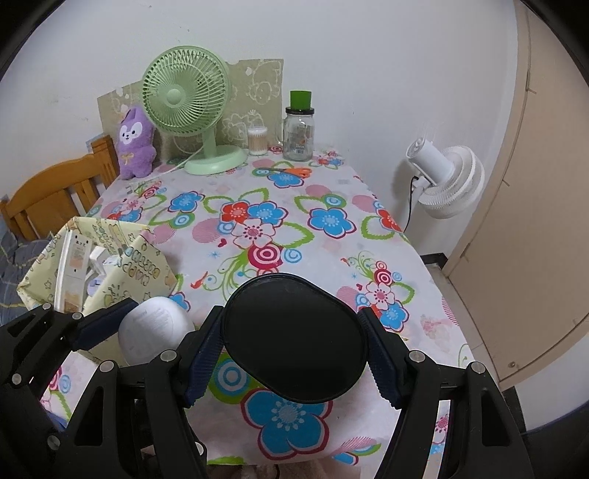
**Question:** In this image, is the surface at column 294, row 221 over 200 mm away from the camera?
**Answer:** Yes

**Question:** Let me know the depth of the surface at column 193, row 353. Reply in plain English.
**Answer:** The camera is separated from the surface at column 193, row 353 by 76 mm.

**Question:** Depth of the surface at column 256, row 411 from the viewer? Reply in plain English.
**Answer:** The picture puts the surface at column 256, row 411 at a depth of 176 mm.

